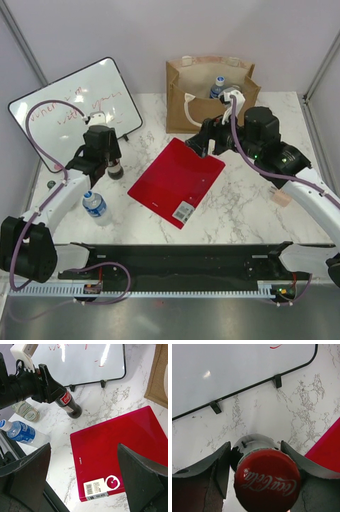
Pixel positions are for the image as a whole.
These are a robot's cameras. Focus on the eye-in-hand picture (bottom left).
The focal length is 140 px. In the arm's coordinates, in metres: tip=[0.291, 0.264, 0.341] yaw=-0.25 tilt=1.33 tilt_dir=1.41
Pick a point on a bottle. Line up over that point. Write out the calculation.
Bottle: at (69, 404)
Spot straight below the gripper: (121, 477)
Gap right in the image: about -0.140 m
Gap up in the image: about 0.242 m
Image right, in the arm's axes = (cos(yaw), sin(yaw)) = (cos(-0.25), sin(-0.25)) = (0.969, -0.247)
Image up, in the arm's axes = (-sin(yaw), cos(yaw)) = (0.247, 0.969)
Move = gap right * image right + gap up * image up = -0.140 * (0.969, -0.247) + 0.242 * (0.247, 0.969) = (-0.076, 0.269) m
Goal = tip + move = (0.291, 0.264) + (-0.076, 0.269) = (0.215, 0.533) m
Length of the move = sqrt((-0.076)^2 + 0.269^2) = 0.280 m
Lined up already (within 0.02 m)? 0.280 >= 0.02, so no
